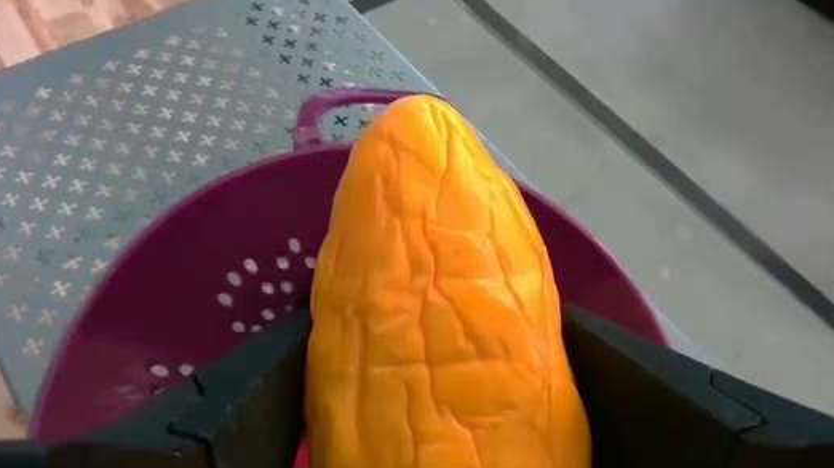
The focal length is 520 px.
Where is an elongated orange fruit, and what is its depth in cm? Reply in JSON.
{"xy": [451, 446], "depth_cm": 7.5}
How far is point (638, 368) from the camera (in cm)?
7.6
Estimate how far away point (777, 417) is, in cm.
6.1
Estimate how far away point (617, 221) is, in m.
1.437
